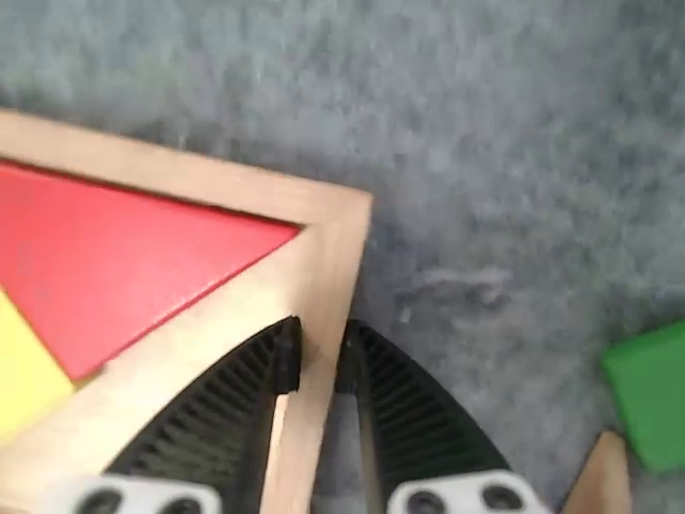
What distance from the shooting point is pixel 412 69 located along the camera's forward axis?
0.122 m

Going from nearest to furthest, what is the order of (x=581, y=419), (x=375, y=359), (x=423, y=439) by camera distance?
(x=423, y=439)
(x=375, y=359)
(x=581, y=419)

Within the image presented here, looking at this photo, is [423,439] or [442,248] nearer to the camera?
[423,439]

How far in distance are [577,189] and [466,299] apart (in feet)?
0.133

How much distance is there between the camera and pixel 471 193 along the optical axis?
0.415 ft

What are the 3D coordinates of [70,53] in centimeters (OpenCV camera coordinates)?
(-7.2, -5.2, 12.2)

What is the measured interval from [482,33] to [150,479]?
0.119 meters

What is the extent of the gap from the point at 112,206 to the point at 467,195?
8.5 centimetres

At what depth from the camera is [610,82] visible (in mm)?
122

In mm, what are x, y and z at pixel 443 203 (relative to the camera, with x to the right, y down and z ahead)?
(24, -14, 127)

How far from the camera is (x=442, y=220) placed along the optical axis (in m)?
0.128

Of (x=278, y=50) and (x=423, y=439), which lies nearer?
(x=423, y=439)

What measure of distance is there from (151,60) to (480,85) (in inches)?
3.28

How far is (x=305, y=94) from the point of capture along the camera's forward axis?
12.4cm

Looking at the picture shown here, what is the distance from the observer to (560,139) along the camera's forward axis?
0.124 meters

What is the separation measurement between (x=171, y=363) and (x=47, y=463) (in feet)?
0.157

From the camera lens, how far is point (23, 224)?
0.356ft

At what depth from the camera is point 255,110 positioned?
0.124m

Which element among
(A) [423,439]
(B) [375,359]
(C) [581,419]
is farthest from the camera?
(C) [581,419]

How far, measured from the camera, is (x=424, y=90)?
0.123 meters

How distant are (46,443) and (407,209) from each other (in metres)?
0.119

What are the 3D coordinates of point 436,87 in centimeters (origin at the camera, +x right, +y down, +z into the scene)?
(2.1, -4.3, 12.3)
